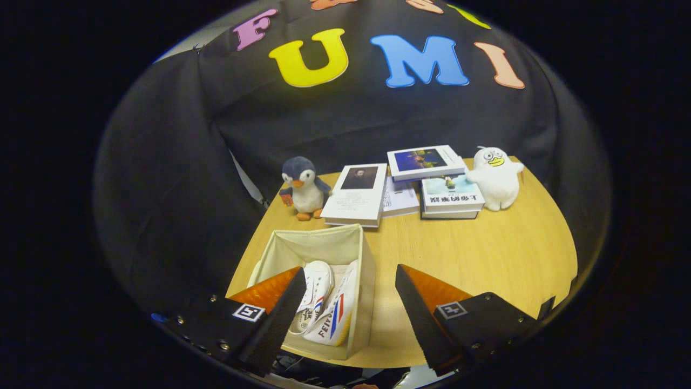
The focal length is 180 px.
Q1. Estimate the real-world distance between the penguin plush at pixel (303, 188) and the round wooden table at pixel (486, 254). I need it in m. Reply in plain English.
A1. The 3D distance between the penguin plush at pixel (303, 188) and the round wooden table at pixel (486, 254) comes to 0.549 meters.

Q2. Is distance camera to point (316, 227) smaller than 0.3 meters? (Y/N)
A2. N.

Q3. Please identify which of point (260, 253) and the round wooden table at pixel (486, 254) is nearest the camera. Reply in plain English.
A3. Out of point (260, 253) and the round wooden table at pixel (486, 254), closest to the camera is the round wooden table at pixel (486, 254).

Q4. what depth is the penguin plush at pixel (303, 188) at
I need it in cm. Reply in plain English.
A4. The range from the camera to the penguin plush at pixel (303, 188) is 51.5 centimeters.

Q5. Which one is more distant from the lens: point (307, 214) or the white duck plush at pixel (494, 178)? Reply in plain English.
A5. Measured from the camera, the farther of point (307, 214) and the white duck plush at pixel (494, 178) is point (307, 214).

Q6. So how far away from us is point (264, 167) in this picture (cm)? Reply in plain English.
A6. The range from the camera to point (264, 167) is 90.5 centimeters.

